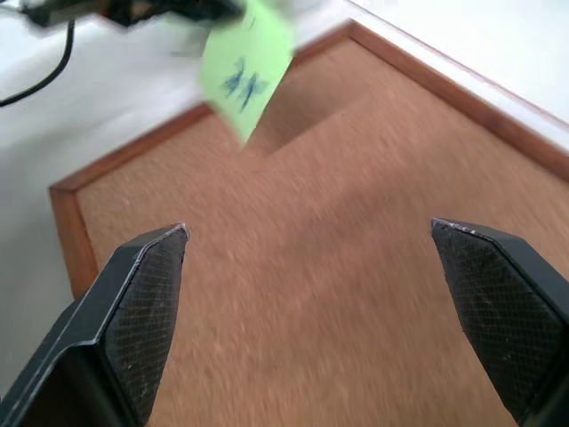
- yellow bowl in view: N
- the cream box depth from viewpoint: Cream box not found
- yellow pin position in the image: Not visible
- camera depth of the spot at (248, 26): 198 mm
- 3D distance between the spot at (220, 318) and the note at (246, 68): 146 mm
